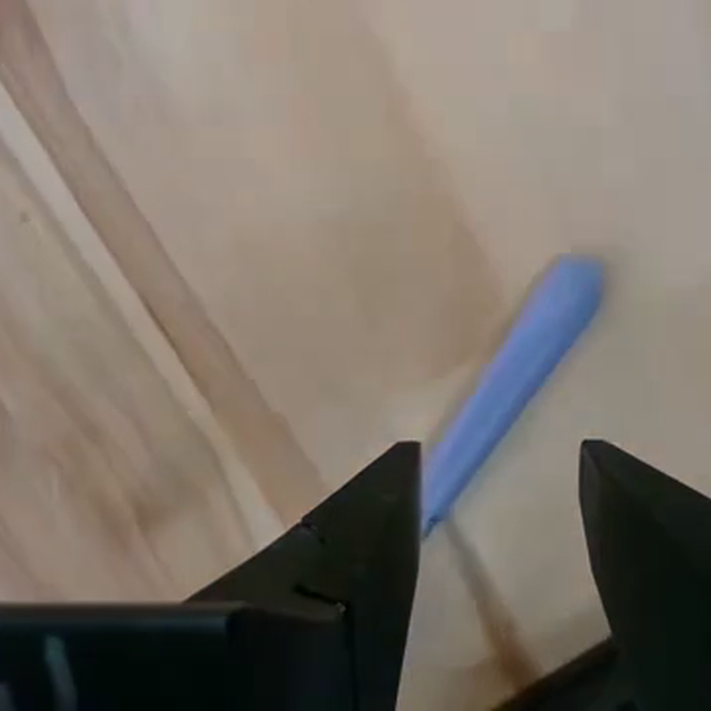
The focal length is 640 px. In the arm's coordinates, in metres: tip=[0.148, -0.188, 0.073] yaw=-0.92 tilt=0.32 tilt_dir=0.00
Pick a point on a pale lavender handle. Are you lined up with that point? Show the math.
Pale lavender handle: pixel (518, 372)
Going straight down, the gripper lands at: (426, 396)
Offset right in the picture ≈ 0.028 m
Offset up in the picture ≈ 0.006 m
Picture right, in the arm's axes = (cos(yaw), sin(yaw)) = (cos(-0.92), sin(-0.92)) = (0.606, -0.796)
Picture up, in the arm's axes = (-sin(yaw), cos(yaw)) = (0.796, 0.606)
Move = offset right × picture right + offset up × picture up = 0.028 × (0.606, -0.796) + 0.006 × (0.796, 0.606) = (0.022, -0.019) m
New position = tip + move = (0.148, -0.188) + (0.022, -0.019) = (0.170, -0.207) m
Length of the move = √(0.022² + (-0.019)²) = 0.029 m
Lined up (within 0.02 m)? 0.029 ≥ 0.02, so no
